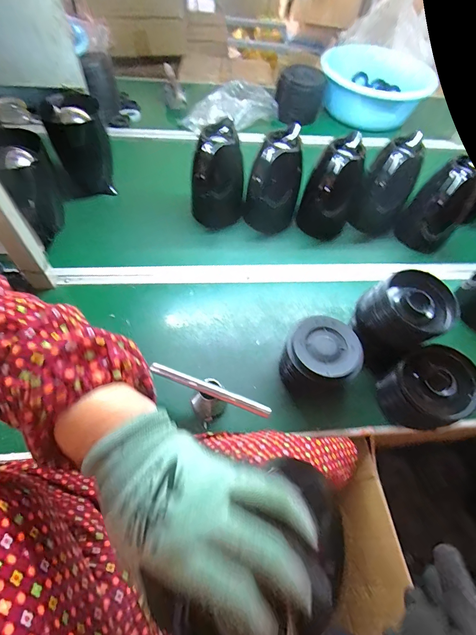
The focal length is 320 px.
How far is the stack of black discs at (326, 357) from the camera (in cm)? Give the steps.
Edges: (279, 359), (363, 358)
Actual span ≈ 14.7 cm
Span in the image = √((363 - 279)² + (359 - 358)²) = 84 px
Distance = focal length · actual span / span in the image = 320 · 14.7 / 84 = 56.0 cm
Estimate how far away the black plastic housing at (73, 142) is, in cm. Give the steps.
Edges: (63, 90), (96, 195)
Actual span ≈ 25.8 cm
Span in the image = √((96 - 63)² + (195 - 90)²) = 110 px
Distance = focal length · actual span / span in the image = 320 · 25.8 / 110 = 75.1 cm
